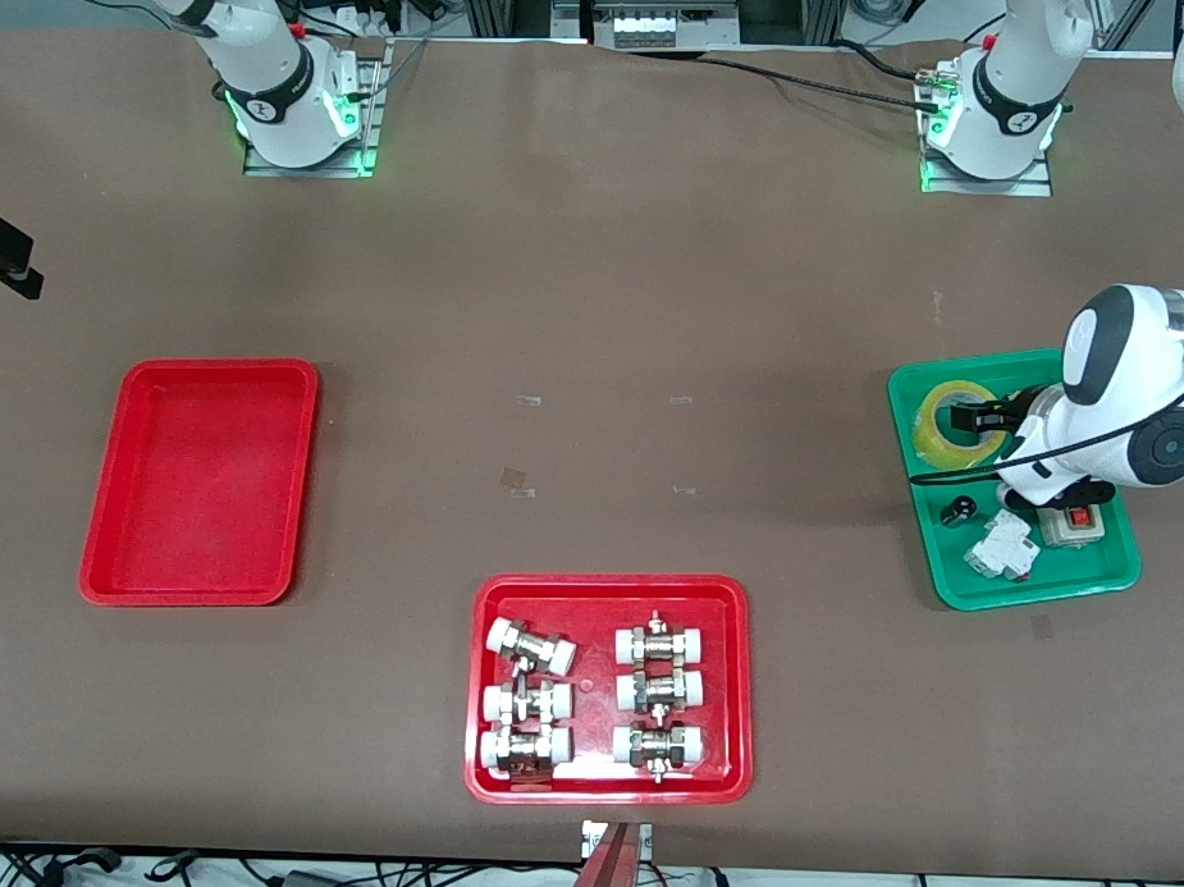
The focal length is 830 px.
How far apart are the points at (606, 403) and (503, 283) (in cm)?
24.0
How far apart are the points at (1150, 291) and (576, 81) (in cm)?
91.5
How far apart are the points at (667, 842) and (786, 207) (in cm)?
88.4
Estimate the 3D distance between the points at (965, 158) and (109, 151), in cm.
130.0
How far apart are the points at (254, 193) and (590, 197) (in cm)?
50.9
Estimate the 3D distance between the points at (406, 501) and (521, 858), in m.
0.461
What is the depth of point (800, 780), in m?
0.992
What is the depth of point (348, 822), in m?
0.972
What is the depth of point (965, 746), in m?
0.998
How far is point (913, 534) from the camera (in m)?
1.074
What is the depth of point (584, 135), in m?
1.277
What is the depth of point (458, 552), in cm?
107.8
